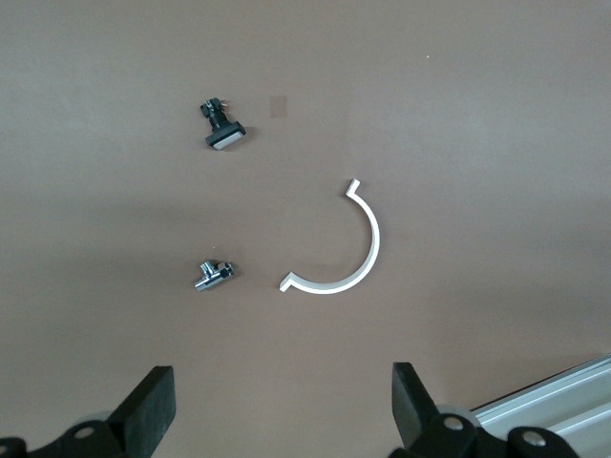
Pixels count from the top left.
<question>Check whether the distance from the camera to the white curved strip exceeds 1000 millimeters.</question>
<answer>No.</answer>
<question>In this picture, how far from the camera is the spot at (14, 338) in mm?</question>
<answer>573</answer>
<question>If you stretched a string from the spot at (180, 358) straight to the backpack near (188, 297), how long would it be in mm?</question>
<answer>No backpack in view.</answer>
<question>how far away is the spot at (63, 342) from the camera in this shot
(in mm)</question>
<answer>575</answer>
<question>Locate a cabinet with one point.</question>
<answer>Not in frame.</answer>
